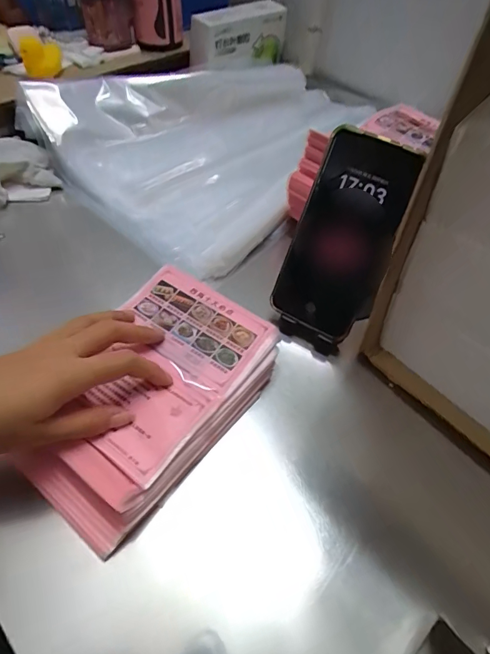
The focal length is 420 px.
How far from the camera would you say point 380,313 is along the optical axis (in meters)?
0.351

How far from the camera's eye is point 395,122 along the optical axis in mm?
474

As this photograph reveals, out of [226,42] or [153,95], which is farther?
[226,42]

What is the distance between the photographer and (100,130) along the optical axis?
1.752ft

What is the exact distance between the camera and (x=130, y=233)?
0.498 m

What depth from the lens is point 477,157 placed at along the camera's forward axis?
238mm

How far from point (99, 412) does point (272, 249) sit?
264mm

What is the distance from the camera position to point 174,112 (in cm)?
56.1

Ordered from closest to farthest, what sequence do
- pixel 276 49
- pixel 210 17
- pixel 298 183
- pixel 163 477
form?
pixel 163 477 < pixel 298 183 < pixel 210 17 < pixel 276 49

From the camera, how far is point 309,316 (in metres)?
0.392

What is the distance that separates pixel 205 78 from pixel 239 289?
12.97 inches

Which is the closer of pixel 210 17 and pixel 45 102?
pixel 45 102

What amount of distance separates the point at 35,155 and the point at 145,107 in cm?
14.9

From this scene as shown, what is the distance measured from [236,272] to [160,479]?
0.737 feet

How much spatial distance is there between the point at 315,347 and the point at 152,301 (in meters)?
0.154

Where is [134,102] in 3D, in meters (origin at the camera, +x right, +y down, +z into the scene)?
(-0.141, -0.287, 0.542)

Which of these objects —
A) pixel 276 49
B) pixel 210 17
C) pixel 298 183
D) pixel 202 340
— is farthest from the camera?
pixel 276 49

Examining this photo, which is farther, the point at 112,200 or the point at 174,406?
the point at 112,200

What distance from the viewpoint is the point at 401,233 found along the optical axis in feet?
0.953

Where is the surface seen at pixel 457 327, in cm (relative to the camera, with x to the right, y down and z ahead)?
(17.1, 0.1, 34.2)

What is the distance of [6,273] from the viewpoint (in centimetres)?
61.2

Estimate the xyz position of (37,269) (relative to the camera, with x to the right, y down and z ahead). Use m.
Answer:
(-0.295, -0.082, 0.604)

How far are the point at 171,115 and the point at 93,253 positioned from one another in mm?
210
